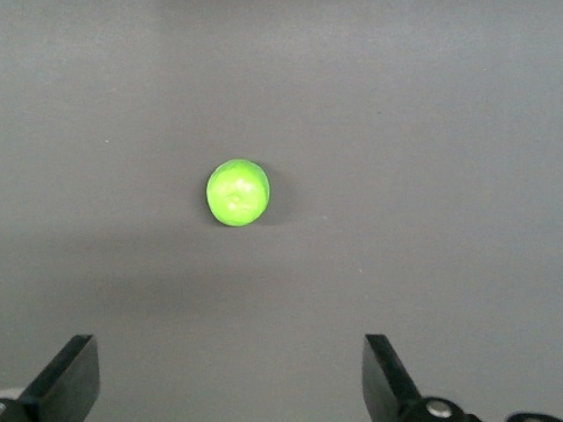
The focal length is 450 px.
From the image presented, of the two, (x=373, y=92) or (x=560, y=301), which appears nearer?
(x=373, y=92)

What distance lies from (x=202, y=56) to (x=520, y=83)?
0.389 m

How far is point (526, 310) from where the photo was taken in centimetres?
63.2

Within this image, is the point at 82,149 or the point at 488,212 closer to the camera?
the point at 82,149

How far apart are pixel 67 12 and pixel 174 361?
0.478m

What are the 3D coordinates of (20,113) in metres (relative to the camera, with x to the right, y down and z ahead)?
(-0.329, -0.123, 0.540)

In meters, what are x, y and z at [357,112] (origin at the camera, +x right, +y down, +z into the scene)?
(0.093, -0.122, 0.559)

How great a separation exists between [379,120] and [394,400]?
0.481m

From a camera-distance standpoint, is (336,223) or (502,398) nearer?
(336,223)

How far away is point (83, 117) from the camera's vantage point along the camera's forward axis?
21.45 inches

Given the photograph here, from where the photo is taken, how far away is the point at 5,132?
1.788 feet

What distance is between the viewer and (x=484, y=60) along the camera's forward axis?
0.551 metres

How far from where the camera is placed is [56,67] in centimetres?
52.9

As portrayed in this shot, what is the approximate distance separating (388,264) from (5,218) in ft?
1.676

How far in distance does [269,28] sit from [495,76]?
0.920 feet

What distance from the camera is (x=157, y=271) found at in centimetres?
59.8

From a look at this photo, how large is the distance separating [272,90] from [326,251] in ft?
0.718

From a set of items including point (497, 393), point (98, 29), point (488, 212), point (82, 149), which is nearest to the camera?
point (98, 29)

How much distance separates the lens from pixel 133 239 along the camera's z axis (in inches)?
23.07

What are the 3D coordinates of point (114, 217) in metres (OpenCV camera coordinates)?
(-0.218, 0.008, 0.577)

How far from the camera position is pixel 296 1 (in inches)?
20.66

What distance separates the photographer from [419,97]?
0.558 metres

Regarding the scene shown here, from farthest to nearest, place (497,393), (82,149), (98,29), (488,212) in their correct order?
(497,393)
(488,212)
(82,149)
(98,29)
